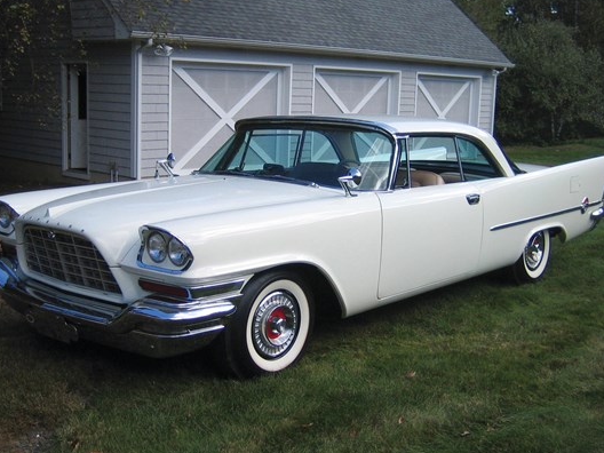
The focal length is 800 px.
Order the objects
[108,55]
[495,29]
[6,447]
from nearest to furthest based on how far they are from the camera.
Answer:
1. [6,447]
2. [108,55]
3. [495,29]

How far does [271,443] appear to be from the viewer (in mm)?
3831

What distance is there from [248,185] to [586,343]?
2.49 m

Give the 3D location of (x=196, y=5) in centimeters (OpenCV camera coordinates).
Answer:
(-172, -359, 1297)

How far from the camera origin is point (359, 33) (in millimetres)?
15369

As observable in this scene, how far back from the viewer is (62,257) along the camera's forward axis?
463cm

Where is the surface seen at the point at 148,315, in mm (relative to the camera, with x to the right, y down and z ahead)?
(-791, 456, 4111)

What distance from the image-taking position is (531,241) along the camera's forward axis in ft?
22.8

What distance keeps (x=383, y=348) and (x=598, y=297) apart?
2.28 metres

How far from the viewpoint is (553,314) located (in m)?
6.09

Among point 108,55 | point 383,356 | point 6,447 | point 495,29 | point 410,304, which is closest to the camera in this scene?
point 6,447

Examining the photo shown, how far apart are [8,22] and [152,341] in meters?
9.24

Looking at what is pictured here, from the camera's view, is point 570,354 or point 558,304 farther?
point 558,304

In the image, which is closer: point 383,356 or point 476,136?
point 383,356

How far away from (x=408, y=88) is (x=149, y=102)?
6.33 m

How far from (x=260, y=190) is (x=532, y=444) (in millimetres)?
2376

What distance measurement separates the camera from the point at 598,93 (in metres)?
24.4

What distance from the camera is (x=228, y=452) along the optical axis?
147 inches

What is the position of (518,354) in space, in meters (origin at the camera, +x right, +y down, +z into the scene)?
(1.39, 0.82, 5.15)

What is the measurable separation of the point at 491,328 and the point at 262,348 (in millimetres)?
1931

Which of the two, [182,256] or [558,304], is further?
[558,304]

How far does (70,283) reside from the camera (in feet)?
15.2

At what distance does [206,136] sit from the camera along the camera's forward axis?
1298 centimetres
